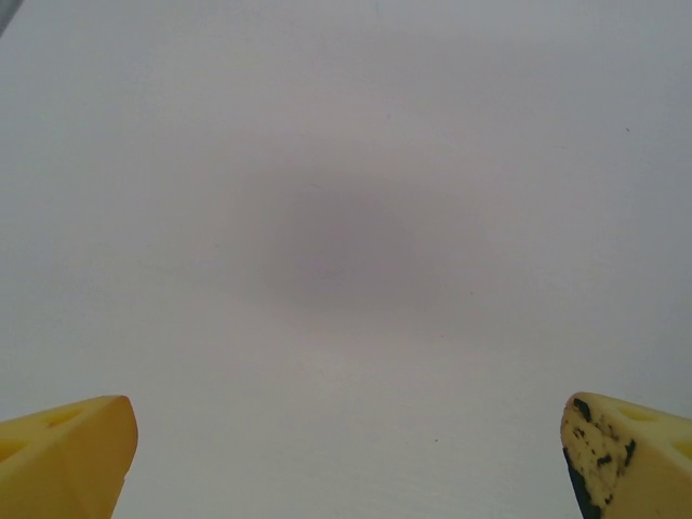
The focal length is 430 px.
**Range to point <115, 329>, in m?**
0.229 m

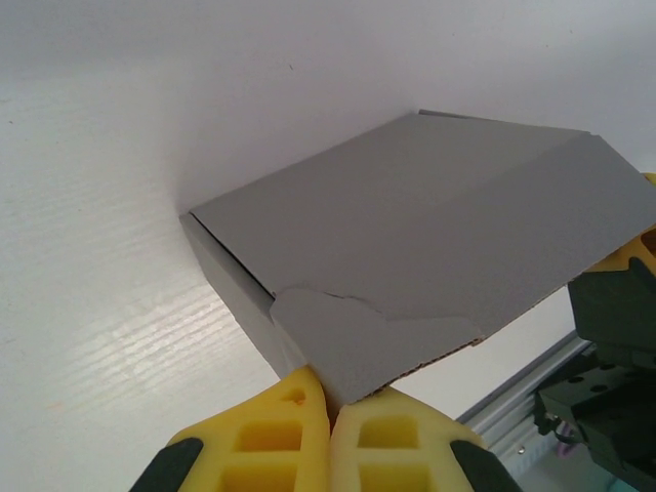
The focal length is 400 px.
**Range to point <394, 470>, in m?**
0.061 m

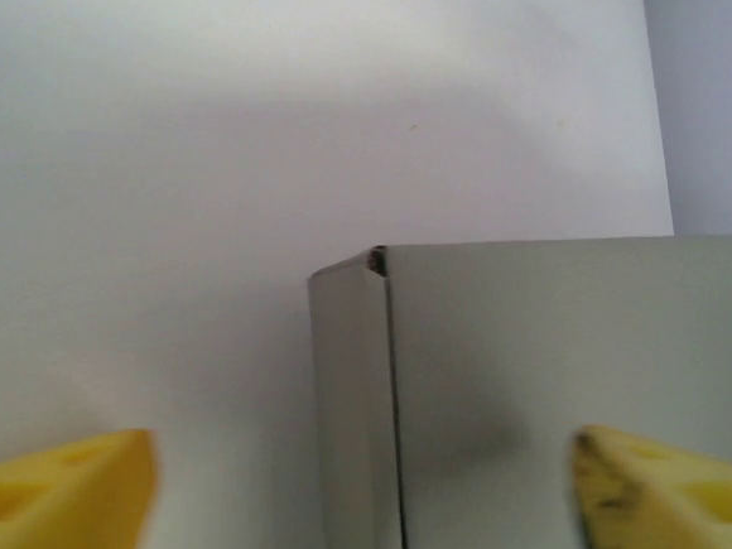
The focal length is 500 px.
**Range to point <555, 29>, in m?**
0.343 m

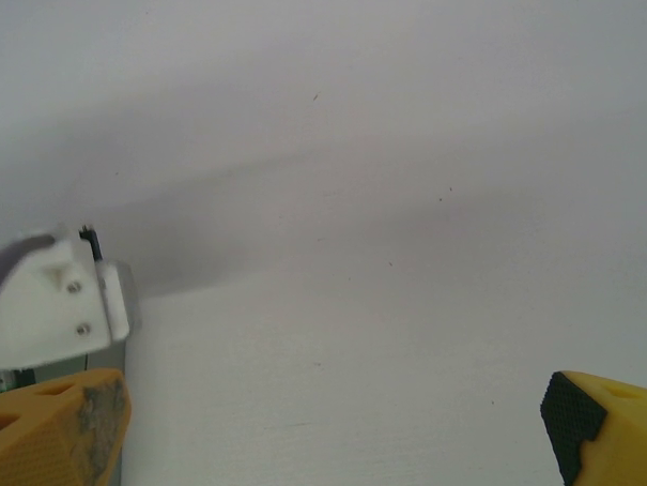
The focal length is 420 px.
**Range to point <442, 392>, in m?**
0.230 m

